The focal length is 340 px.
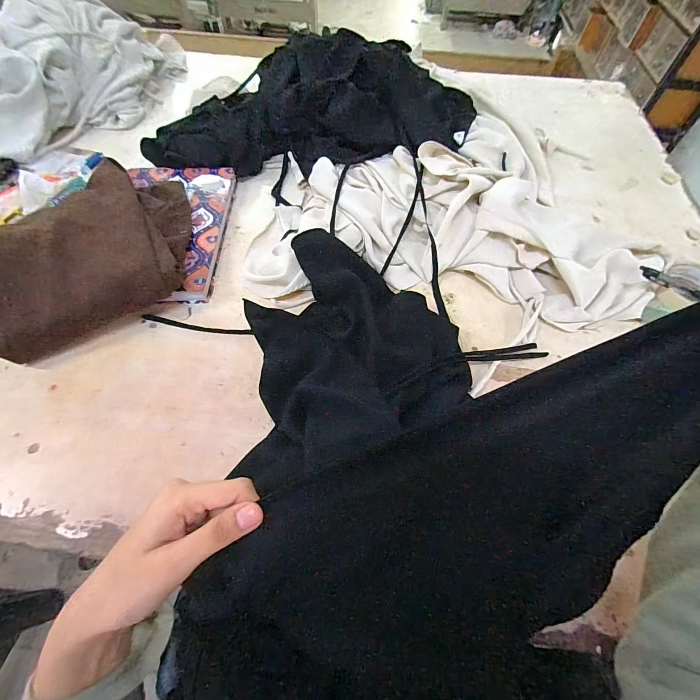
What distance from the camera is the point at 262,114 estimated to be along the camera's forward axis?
2.102ft

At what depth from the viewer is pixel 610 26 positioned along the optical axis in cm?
185.1

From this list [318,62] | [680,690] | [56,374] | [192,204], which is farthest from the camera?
[318,62]

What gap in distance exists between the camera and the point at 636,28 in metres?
1.639

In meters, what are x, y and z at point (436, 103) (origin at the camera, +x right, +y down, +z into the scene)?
(0.163, -0.464, 0.637)

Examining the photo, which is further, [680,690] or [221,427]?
[221,427]

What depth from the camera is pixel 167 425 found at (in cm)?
39.7

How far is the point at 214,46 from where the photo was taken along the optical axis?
3.541 ft

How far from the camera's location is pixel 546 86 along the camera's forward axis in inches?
33.15

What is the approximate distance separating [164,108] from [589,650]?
3.760ft

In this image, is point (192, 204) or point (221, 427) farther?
point (192, 204)

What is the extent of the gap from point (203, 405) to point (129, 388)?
9.6cm

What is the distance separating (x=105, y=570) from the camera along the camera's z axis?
19.9 cm

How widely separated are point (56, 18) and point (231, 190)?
555 mm

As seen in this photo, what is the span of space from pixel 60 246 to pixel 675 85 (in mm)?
2421

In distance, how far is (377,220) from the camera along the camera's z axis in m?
0.523

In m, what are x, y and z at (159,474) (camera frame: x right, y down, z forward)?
(-0.209, 0.136, 0.369)

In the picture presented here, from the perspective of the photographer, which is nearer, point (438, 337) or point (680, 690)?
point (680, 690)

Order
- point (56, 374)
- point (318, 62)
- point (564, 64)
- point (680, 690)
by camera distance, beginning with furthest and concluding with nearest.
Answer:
1. point (564, 64)
2. point (318, 62)
3. point (56, 374)
4. point (680, 690)

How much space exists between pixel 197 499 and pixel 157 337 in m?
0.313

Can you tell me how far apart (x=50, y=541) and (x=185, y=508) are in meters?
0.261

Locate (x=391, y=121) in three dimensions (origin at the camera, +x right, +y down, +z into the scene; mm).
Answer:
(73, -400, 592)

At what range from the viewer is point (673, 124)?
1.622 m
